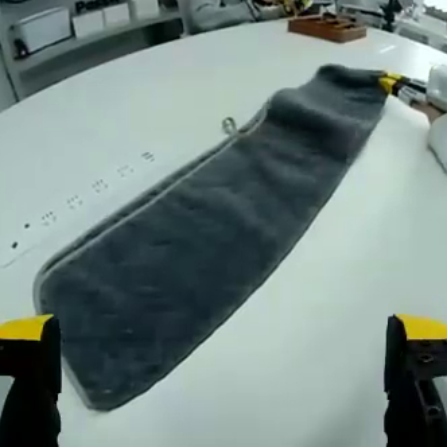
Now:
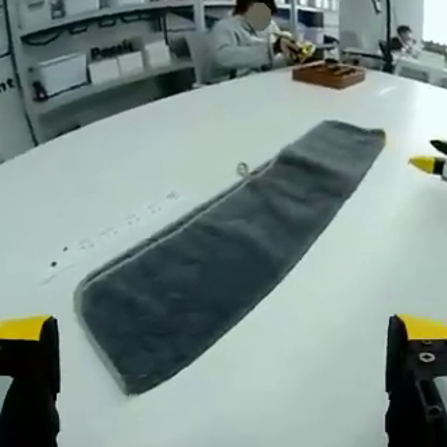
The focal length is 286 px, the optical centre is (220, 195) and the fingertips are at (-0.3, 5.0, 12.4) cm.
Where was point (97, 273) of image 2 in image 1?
[58, 259]
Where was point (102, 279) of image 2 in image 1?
[64, 266]
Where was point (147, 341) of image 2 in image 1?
[113, 346]
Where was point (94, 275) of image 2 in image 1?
[55, 261]
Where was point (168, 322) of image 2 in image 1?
[138, 322]
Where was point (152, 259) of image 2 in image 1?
[120, 238]
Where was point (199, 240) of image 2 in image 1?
[175, 214]
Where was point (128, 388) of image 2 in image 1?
[93, 405]
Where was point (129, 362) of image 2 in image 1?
[92, 373]
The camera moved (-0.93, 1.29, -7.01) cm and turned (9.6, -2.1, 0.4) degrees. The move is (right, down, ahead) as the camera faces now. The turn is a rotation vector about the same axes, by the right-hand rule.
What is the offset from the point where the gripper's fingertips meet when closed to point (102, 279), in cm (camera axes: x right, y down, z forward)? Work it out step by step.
Same point in image 1: (64, 266)
Lens distortion: large, but it has little effect on this depth
With the camera's turn undone = (64, 266) rotated by (-9.6, 2.1, -0.4) degrees = (69, 319)
Disparity in y = 319 - 279 = 40 px
Pixels from centre = 319 - 195 = 124 px
Depth = (focal length · move down - pixels from centre · move ahead) / disparity = (286 · 1.29 - 124 · (-7.01)) / 40 = (368.94 - (-869.24)) / 40 = 1238.18 / 40 = 31.0 cm
Right of the camera ≈ -14.1 cm
Down from the camera ≈ 10.1 cm
From the fingertips = (right, down, depth) - fingertips = (-14.1, 10.1, 31.0) - (-0.3, 5.0, 12.4) = (-13.8, 5.1, 18.6) cm
Between the fingers? no
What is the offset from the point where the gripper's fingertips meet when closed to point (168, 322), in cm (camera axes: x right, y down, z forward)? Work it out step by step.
Same point in image 1: (138, 322)
Lens distortion: large, but it has little effect on this depth
With the camera's turn undone = (138, 322) rotated by (-9.6, 2.1, -0.4) degrees = (143, 383)
Disparity in y = 383 - 322 = 61 px
Pixels from centre = 383 - 195 = 188 px
Depth = (focal length · move down - pixels from centre · move ahead) / disparity = (286 · 1.29 - 188 · (-7.01)) / 61 = (368.94 - (-1317.88)) / 61 = 1686.82 / 61 = 27.7 cm
Right of the camera ≈ -5.5 cm
Down from the camera ≈ 13.4 cm
From the fingertips = (right, down, depth) - fingertips = (-5.5, 13.4, 27.7) - (-0.3, 5.0, 12.4) = (-5.2, 8.4, 15.3) cm
Between the fingers? no
